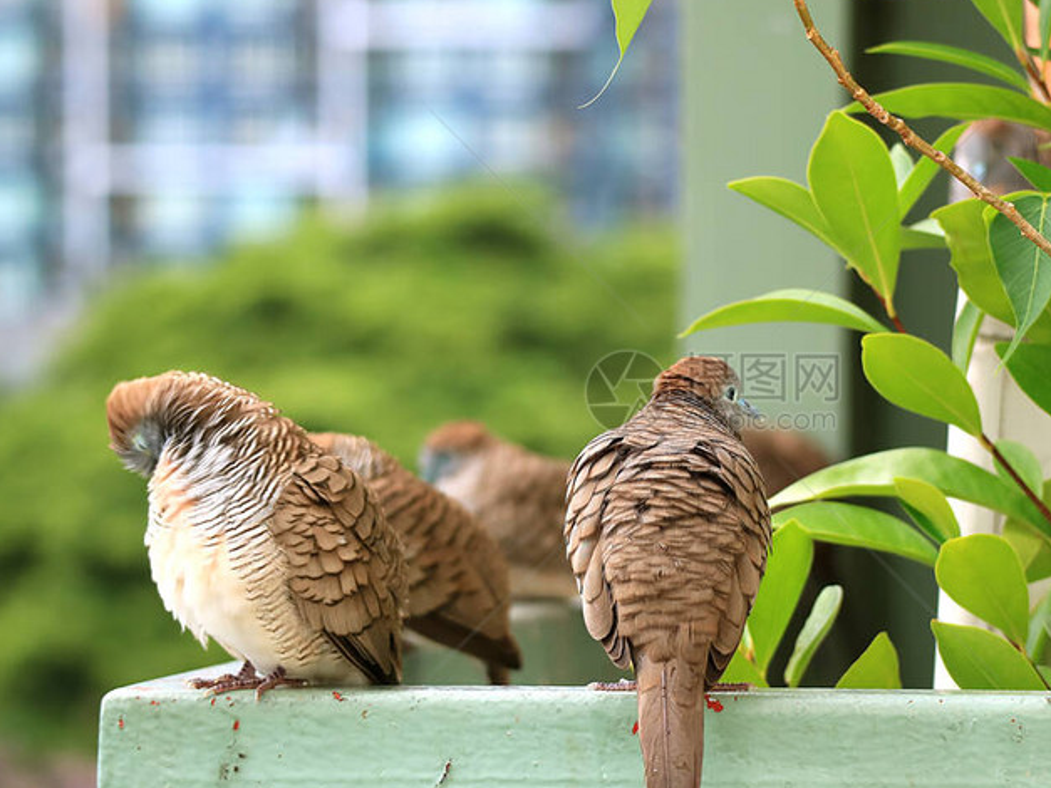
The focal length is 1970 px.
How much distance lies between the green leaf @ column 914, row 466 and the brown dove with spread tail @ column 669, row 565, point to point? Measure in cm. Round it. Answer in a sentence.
The estimated distance from the brown dove with spread tail @ column 669, row 565 to the green leaf @ column 914, row 466 is 20 cm.
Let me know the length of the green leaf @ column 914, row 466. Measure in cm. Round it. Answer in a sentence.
The real-world length of the green leaf @ column 914, row 466 comes to approximately 12 cm.
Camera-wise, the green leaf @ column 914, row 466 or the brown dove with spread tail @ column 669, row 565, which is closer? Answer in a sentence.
In the depth comparison of the green leaf @ column 914, row 466 and the brown dove with spread tail @ column 669, row 565, the closer one is the brown dove with spread tail.
